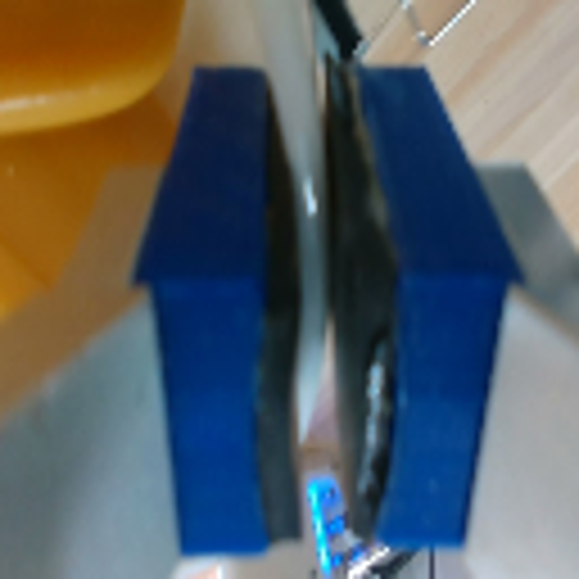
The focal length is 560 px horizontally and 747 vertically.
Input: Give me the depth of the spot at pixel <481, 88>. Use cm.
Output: 47.3
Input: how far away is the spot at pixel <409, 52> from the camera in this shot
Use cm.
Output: 44.5
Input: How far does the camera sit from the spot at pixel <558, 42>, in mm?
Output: 462
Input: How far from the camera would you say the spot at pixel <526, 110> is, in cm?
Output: 49.0
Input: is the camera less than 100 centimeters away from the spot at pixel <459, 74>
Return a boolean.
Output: true
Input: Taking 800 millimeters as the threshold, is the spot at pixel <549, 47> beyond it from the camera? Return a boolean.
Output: false
